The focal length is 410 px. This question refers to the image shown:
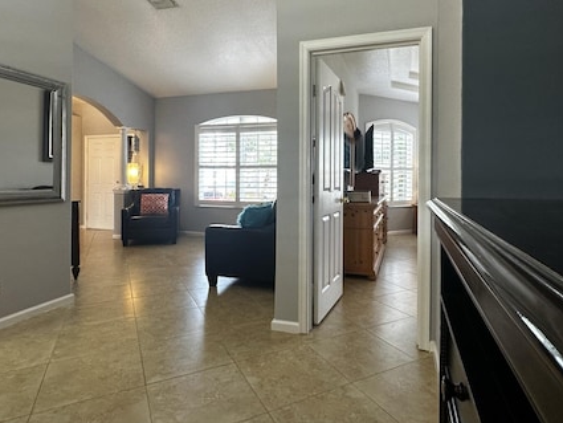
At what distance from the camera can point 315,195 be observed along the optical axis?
2939 mm

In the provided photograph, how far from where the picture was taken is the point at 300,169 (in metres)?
2.84

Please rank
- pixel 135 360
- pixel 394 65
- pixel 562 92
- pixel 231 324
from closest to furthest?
pixel 562 92, pixel 135 360, pixel 231 324, pixel 394 65

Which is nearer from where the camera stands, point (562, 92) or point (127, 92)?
point (562, 92)

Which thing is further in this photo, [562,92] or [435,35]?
[435,35]

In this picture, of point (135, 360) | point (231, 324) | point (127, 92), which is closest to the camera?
point (135, 360)

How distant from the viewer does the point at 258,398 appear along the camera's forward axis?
2159 millimetres

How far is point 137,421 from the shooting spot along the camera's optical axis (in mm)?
1981

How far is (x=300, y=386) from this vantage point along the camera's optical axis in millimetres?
2274

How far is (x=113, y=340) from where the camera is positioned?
115 inches

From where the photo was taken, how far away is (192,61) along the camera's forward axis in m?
6.48

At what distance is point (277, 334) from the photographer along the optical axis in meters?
2.96

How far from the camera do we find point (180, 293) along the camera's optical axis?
4.07 meters

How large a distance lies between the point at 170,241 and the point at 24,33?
14.3ft

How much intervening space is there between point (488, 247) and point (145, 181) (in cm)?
808

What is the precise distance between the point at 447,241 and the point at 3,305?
3409 mm

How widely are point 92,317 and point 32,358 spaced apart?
0.72m

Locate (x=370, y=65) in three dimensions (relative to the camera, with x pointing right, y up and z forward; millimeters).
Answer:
(1310, 2153, 5817)

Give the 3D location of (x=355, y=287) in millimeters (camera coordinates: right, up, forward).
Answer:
(764, -759, 4225)

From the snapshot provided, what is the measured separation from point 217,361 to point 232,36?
462 cm

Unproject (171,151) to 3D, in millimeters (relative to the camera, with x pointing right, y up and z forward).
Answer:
(-2175, 1205, 8097)

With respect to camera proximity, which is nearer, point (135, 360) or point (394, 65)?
point (135, 360)

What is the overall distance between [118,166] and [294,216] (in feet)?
21.9
